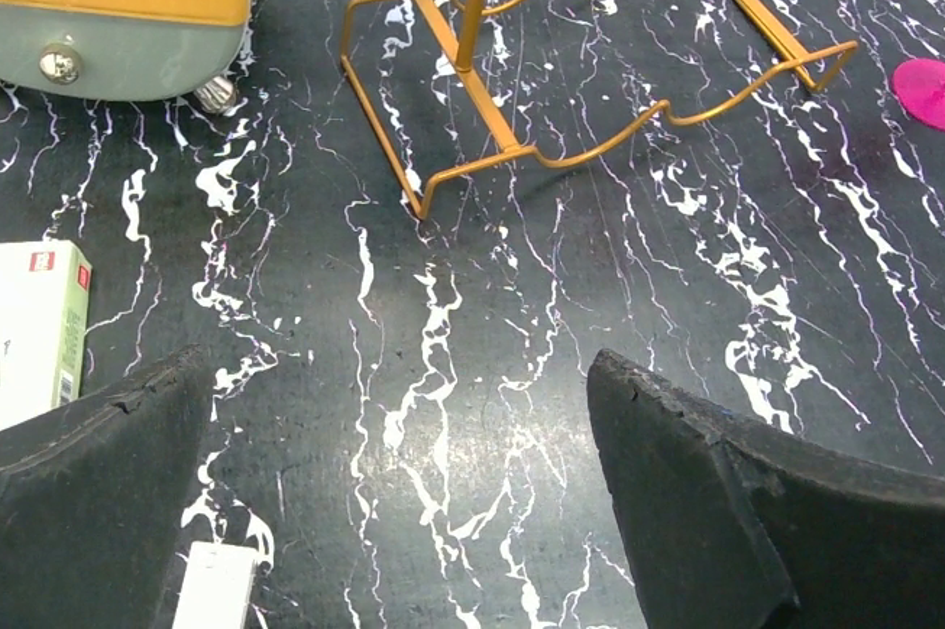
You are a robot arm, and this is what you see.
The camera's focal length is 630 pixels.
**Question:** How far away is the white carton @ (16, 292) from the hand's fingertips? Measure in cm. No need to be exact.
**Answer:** about 27 centimeters

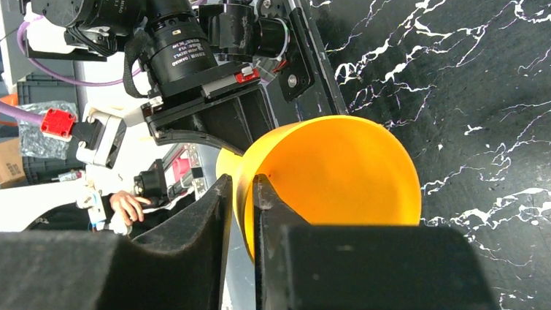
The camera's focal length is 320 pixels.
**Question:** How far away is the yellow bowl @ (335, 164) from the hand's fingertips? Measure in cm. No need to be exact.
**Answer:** about 6 centimeters

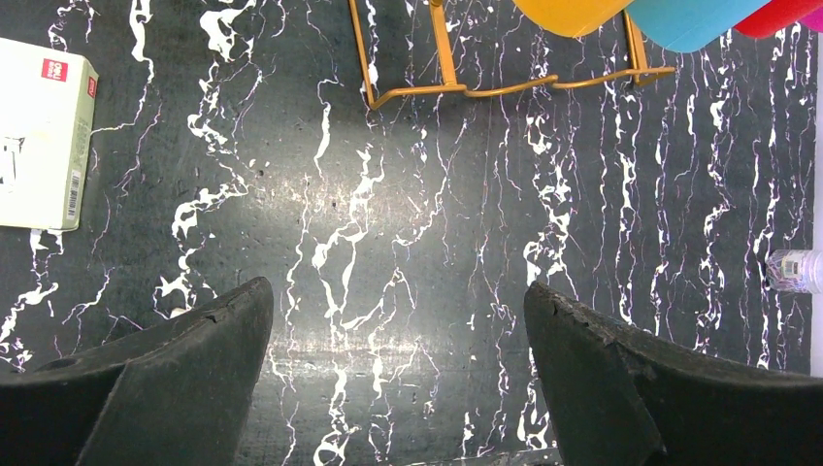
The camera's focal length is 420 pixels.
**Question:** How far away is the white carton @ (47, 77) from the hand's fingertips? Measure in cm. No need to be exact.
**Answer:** about 27 centimeters

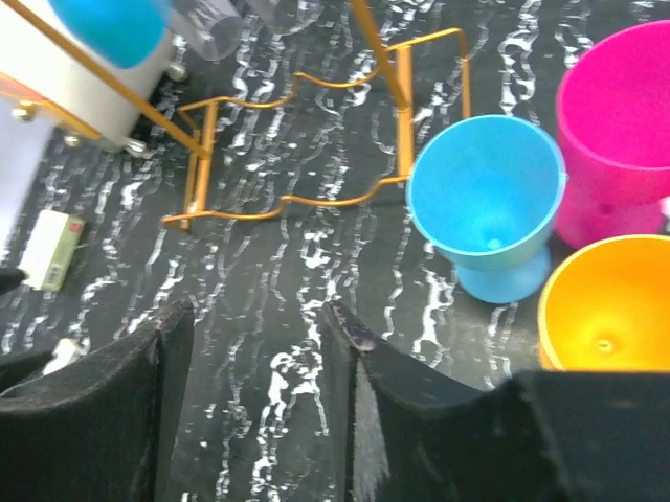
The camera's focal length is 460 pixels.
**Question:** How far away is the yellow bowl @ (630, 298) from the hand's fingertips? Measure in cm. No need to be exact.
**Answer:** about 25 centimeters

